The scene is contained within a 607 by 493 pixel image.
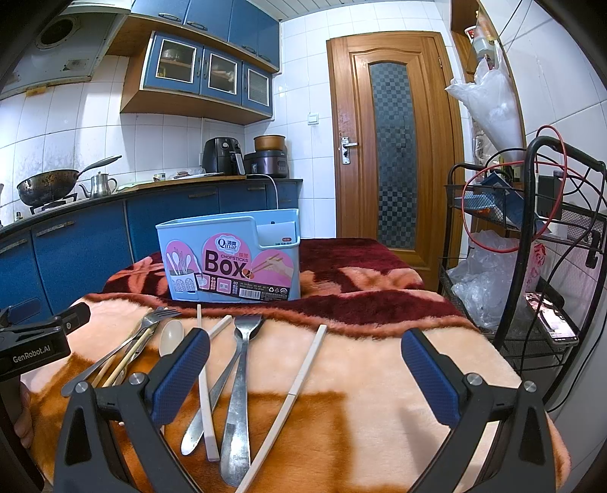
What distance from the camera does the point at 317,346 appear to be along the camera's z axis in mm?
192

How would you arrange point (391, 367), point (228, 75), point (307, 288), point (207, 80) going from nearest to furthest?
point (391, 367) < point (307, 288) < point (207, 80) < point (228, 75)

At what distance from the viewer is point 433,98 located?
1008mm

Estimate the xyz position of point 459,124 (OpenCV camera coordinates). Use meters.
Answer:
(0.957, -0.854, 0.999)

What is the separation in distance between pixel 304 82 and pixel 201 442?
192.5cm

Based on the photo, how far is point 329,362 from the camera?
174mm

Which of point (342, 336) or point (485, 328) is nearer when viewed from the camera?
point (342, 336)

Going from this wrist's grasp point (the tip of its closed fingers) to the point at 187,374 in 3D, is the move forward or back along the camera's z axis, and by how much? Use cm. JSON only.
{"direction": "back", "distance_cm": 5.3}

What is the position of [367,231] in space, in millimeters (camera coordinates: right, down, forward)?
(411, -206, 1455)

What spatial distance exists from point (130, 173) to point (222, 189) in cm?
60.6

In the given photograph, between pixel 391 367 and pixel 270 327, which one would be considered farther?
pixel 270 327

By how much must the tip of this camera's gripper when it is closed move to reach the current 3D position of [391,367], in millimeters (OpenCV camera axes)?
(67, 45, 32)

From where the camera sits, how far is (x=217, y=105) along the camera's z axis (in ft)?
3.700

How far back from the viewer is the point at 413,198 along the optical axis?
1.291m

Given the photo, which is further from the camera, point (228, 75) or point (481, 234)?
point (228, 75)

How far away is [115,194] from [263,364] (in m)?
0.779

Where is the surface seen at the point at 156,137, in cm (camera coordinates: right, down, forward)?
(-89.4, -76.5, 105.1)

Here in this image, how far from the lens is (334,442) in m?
0.103

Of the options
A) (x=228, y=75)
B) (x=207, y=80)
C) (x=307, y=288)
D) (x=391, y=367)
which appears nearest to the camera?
(x=391, y=367)

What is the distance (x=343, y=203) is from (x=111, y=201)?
1.278 meters

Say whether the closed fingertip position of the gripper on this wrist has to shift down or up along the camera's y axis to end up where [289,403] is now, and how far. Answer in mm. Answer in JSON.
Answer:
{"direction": "down", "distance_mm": 54}

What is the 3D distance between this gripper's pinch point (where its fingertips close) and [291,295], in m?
0.158

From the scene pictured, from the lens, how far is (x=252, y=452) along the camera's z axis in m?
0.097

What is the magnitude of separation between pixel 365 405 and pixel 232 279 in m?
0.205

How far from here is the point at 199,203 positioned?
91.5cm

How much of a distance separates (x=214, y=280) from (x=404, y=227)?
1.348 meters

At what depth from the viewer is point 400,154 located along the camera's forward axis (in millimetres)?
1231
